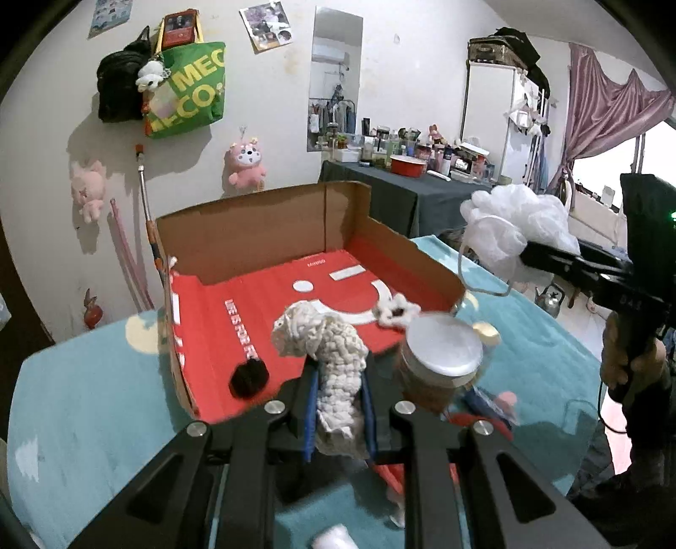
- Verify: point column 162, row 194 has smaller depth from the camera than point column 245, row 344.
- No
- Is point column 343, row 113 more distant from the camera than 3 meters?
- No
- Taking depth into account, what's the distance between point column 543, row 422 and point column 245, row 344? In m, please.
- Approx. 0.390 meters
